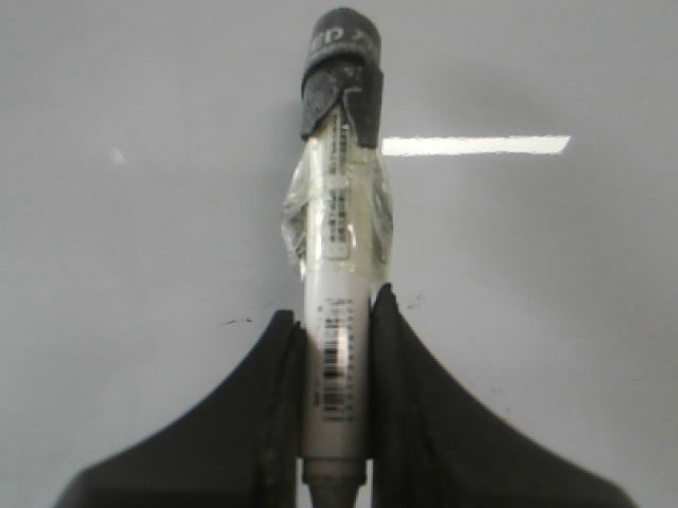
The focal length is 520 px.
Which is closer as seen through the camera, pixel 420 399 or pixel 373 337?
pixel 420 399

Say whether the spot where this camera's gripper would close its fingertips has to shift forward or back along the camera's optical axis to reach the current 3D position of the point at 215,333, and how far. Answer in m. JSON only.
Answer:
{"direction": "forward", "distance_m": 0.059}

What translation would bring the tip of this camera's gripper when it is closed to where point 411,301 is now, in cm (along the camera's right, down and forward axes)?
(2.4, -1.0, 5.7)

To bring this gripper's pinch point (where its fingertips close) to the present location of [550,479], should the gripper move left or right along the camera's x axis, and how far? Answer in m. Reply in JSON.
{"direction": "right", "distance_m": 0.023}

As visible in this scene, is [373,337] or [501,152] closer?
[373,337]

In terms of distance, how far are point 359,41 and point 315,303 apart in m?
0.066

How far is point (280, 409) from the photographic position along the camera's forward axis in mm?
74

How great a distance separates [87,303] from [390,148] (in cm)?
11.3

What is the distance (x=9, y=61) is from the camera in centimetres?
17.0

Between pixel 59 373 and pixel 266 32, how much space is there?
0.436 feet

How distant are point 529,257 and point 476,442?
116 millimetres

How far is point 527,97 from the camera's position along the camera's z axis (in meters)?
0.166

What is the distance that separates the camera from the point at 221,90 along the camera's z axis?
0.555 feet

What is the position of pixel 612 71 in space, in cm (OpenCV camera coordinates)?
(8.5, -5.0, 16.5)

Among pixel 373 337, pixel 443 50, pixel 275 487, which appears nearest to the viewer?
pixel 275 487

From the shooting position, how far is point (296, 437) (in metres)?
0.093

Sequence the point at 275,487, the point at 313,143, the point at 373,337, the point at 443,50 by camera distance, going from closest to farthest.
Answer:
the point at 275,487 < the point at 373,337 < the point at 313,143 < the point at 443,50

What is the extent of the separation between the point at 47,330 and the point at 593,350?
0.181 m

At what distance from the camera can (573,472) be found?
2.29 inches

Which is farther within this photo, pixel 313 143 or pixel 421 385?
pixel 313 143

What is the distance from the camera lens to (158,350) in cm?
17.7

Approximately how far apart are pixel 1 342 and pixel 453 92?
172mm

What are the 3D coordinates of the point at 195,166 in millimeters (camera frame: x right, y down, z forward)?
(-47, -22, 171)

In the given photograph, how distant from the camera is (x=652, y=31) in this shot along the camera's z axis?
0.536ft

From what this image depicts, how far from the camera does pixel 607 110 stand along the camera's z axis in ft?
0.544

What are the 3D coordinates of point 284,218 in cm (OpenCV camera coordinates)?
(-1.4, -0.3, 12.9)

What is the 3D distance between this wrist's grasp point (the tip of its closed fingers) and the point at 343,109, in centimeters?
6.4
